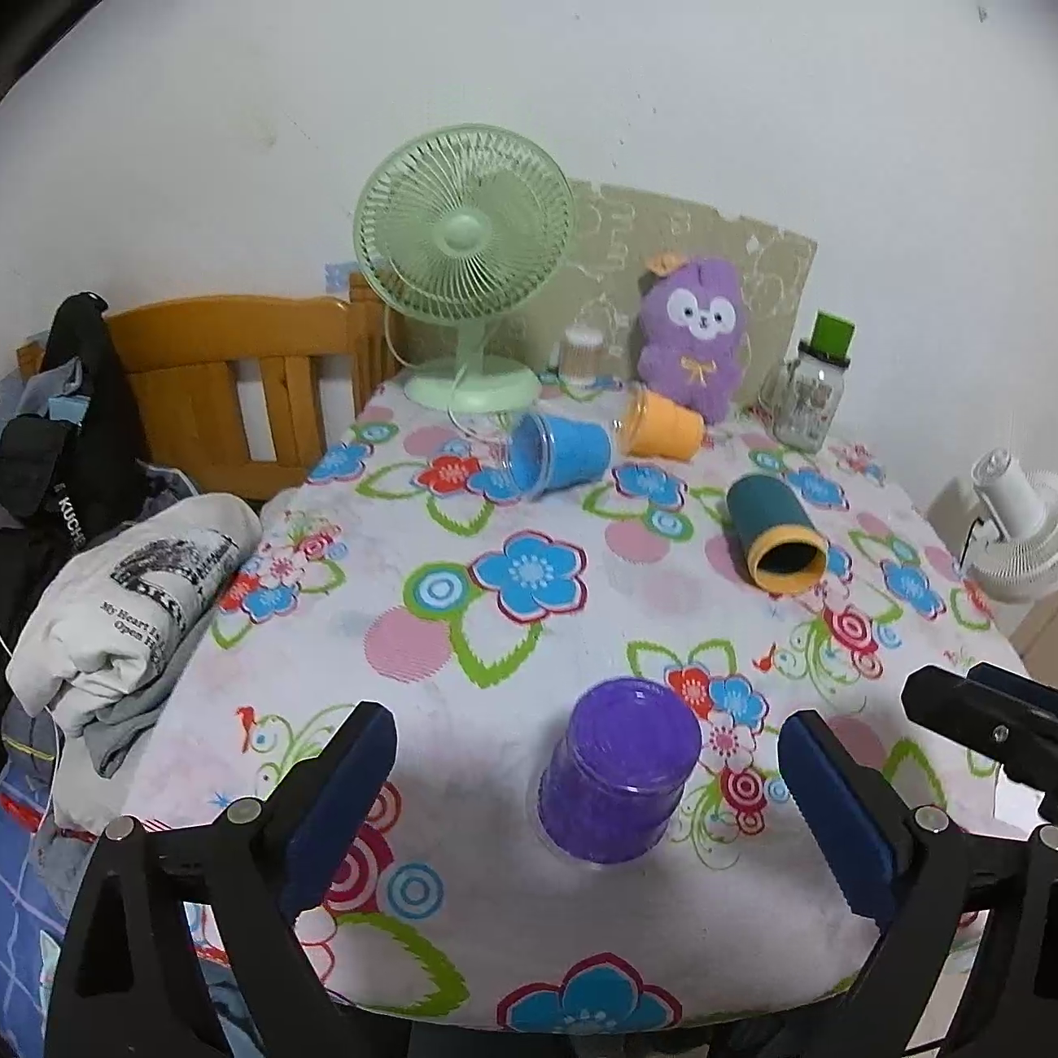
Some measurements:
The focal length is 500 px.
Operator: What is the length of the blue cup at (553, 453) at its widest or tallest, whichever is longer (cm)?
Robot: 9.4 cm
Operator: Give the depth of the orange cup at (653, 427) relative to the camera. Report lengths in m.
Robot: 0.488 m
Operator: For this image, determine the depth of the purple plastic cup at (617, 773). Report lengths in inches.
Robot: 6.8 in
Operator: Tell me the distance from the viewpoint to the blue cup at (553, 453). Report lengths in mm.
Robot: 398 mm
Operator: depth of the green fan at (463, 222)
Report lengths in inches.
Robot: 14.6 in
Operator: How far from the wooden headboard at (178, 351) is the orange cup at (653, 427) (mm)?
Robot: 771 mm
